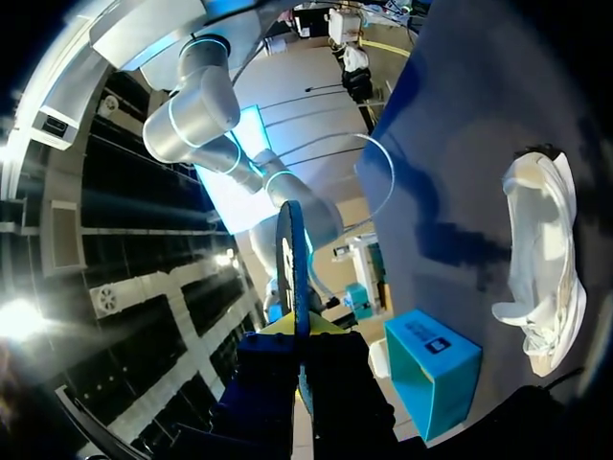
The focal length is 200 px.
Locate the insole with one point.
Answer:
[292, 269]

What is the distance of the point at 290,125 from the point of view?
2014 millimetres

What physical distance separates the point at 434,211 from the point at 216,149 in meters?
0.55

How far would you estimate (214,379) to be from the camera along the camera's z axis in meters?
4.30

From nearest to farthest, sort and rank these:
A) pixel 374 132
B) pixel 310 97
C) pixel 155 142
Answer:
pixel 155 142 < pixel 374 132 < pixel 310 97

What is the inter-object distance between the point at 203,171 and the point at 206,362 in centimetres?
541.5

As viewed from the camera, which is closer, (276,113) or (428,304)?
(428,304)

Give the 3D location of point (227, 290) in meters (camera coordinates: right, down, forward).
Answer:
(-2.717, 1.968, 6.583)

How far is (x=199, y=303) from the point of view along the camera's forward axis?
5.16 m

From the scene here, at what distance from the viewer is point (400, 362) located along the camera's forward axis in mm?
609

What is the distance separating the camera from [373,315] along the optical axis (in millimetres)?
1718

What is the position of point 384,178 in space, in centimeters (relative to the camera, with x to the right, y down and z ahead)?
(28.1, -19.8, 65.7)

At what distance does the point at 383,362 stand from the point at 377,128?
208.1 centimetres

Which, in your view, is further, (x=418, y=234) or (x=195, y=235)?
(x=195, y=235)

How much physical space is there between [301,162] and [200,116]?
6.329 ft

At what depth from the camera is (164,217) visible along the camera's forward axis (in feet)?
15.57

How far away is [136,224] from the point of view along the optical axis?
12.325 ft

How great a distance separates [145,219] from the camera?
4047 millimetres
